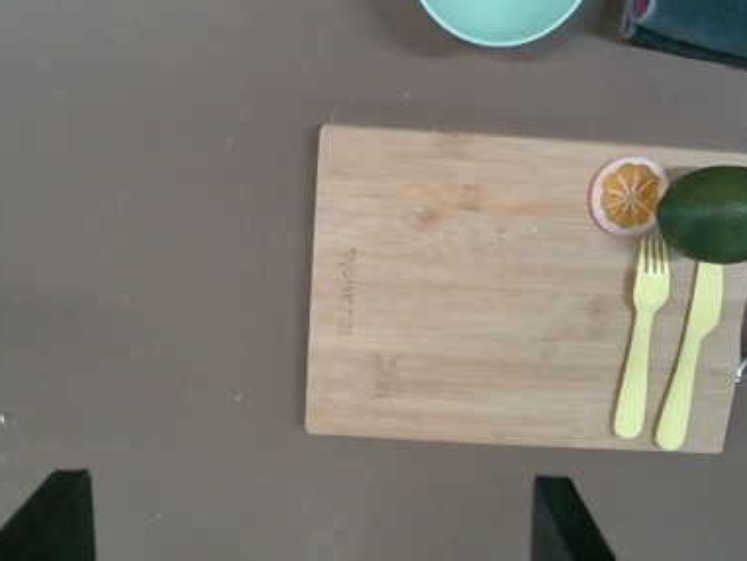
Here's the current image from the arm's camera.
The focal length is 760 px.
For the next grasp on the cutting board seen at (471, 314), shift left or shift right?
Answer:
Right
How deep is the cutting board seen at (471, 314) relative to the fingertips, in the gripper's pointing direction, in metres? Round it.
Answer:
~0.39 meters
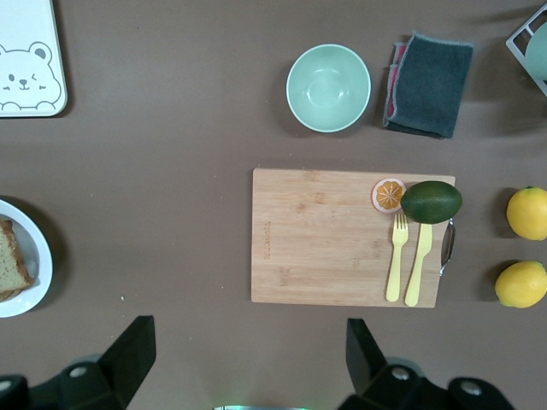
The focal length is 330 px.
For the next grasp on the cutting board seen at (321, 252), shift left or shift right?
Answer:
Right
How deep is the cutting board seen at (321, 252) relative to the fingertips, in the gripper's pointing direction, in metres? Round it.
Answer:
~0.40 meters
